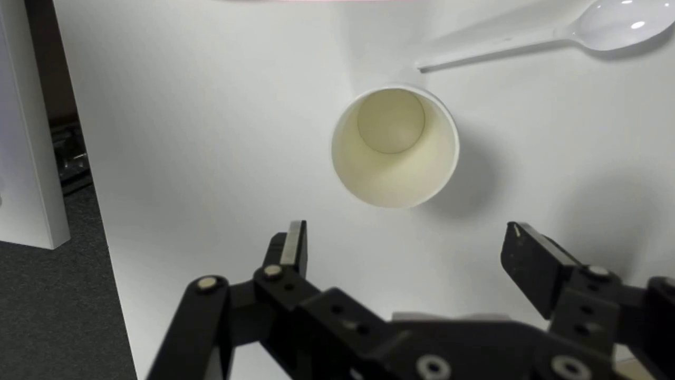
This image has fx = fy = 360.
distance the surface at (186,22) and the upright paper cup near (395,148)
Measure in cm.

About 20.2 centimetres, straight-line.

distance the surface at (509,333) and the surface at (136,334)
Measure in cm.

About 48.0 centimetres, straight-line.

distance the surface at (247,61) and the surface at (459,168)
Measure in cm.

About 20.1 centimetres, straight-line.

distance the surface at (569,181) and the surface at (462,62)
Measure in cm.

About 13.7 centimetres, straight-line.

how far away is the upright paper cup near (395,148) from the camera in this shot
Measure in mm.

It's about 311 millimetres away.

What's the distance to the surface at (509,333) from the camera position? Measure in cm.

Close to 8.3 centimetres.

